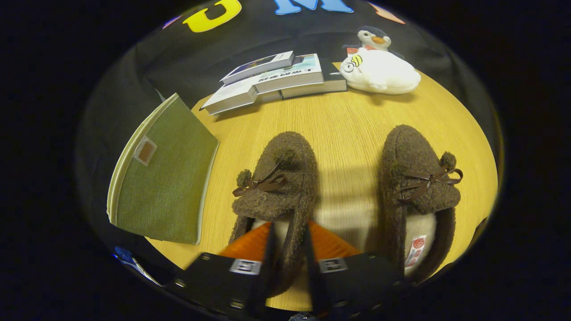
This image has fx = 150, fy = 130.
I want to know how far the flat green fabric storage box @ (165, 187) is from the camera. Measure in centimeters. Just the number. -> 16.1
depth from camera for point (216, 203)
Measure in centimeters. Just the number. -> 22.8
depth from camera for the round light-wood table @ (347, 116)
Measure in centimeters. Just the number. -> 24.6
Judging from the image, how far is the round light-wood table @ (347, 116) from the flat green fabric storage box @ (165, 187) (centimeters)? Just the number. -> 34.3
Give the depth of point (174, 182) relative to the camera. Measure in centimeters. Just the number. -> 18.2
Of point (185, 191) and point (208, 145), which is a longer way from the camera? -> point (208, 145)
